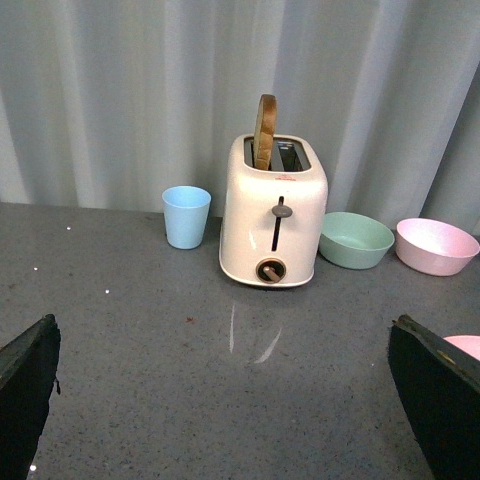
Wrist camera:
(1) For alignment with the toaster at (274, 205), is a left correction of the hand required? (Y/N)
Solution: N.
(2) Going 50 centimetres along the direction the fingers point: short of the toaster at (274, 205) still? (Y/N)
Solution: N.
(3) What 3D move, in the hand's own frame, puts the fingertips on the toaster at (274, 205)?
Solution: 9.9 centimetres right, 13.2 centimetres down and 36.9 centimetres forward.
